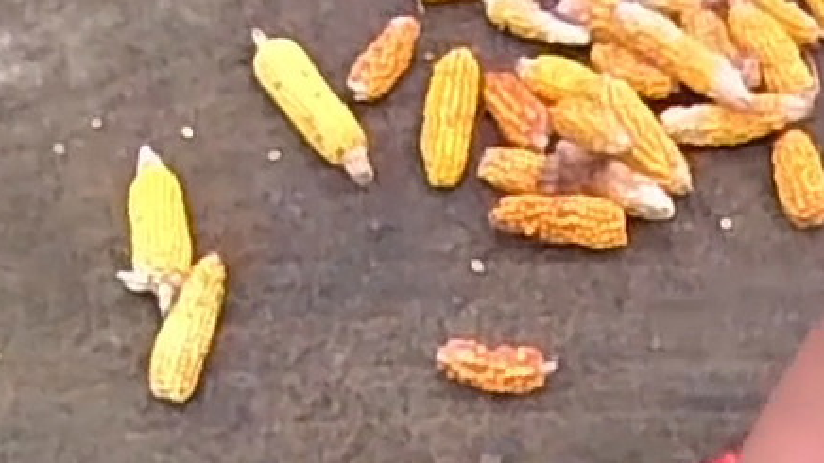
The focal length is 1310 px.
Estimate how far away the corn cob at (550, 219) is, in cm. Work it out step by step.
Edge pixels: (490, 210), (628, 228)
Real size ≈ 12.2 cm
Size in pixels = sqrt((628 - 490)^2 + (228 - 210)^2) = 139 px
Depth = focal length * real size / size in pixels = 1310 * 12.2 / 139 = 115.0 cm
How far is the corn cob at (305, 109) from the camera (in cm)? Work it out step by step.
Edge pixels: (253, 33), (370, 182)
Real size ≈ 17.9 cm
Size in pixels = sqrt((370 - 253)^2 + (182 - 33)^2) = 189 px
Depth = focal length * real size / size in pixels = 1310 * 17.9 / 189 = 124.1 cm
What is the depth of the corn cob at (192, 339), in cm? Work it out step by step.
Edge pixels: (214, 252), (164, 404)
Real size ≈ 13.5 cm
Size in pixels = sqrt((214 - 164)^2 + (404 - 252)^2) = 160 px
Depth = focal length * real size / size in pixels = 1310 * 13.5 / 160 = 110.5 cm
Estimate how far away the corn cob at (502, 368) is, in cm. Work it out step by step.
Edge pixels: (433, 361), (552, 376)
Real size ≈ 9.9 cm
Size in pixels = sqrt((552 - 433)^2 + (376 - 361)^2) = 120 px
Depth = focal length * real size / size in pixels = 1310 * 9.9 / 120 = 108.1 cm
